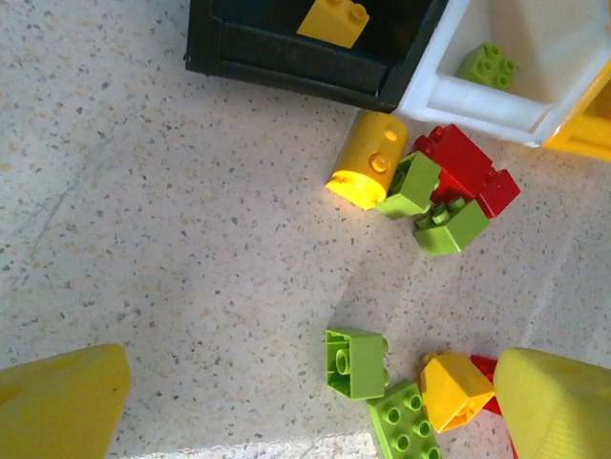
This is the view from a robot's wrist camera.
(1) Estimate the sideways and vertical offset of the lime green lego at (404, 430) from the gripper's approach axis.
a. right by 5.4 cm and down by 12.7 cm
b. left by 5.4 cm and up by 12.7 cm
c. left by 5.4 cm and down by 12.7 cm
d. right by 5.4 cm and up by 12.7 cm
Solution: a
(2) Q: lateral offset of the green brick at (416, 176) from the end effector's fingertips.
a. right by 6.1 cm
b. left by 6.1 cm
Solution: a
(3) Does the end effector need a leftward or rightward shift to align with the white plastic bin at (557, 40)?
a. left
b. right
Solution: b
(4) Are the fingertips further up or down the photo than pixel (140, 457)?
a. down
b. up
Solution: b
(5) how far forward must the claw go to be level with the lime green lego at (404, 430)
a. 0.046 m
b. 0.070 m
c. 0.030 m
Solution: b
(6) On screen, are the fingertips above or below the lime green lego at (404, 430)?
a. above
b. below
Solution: a
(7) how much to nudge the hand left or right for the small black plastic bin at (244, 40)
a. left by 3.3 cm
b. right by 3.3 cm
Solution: a
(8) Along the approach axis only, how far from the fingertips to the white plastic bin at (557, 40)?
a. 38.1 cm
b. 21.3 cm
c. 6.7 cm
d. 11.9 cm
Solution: b
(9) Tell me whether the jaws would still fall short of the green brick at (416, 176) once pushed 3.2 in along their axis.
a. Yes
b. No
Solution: a
